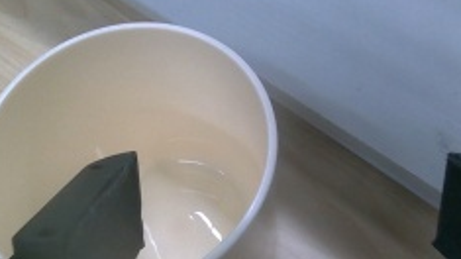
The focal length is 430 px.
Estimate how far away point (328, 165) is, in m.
0.20
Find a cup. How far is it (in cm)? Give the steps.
Pixel: (142, 87)
Edge pixels: (1, 96), (271, 232)
Apparent size = √((271 − 1)² + (232 − 96)²) = 302 px
True size ≈ 11.8 cm
Depth = focal length × true size ÷ apparent size = 430 × 11.8 ÷ 302 = 16.8 cm
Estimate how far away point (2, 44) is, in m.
0.24
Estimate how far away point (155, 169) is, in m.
0.21
